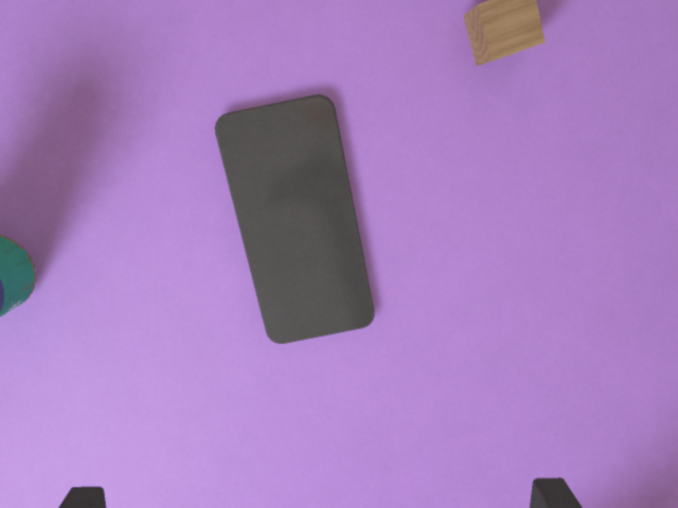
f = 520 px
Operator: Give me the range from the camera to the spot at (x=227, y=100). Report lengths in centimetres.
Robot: 32.7
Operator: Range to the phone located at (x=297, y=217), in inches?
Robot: 13.3
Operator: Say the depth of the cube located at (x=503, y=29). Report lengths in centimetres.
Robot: 29.2
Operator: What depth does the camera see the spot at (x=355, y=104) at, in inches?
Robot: 13.0
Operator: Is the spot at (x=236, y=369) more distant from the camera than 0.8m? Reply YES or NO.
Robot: NO
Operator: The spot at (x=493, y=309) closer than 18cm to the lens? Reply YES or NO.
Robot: NO
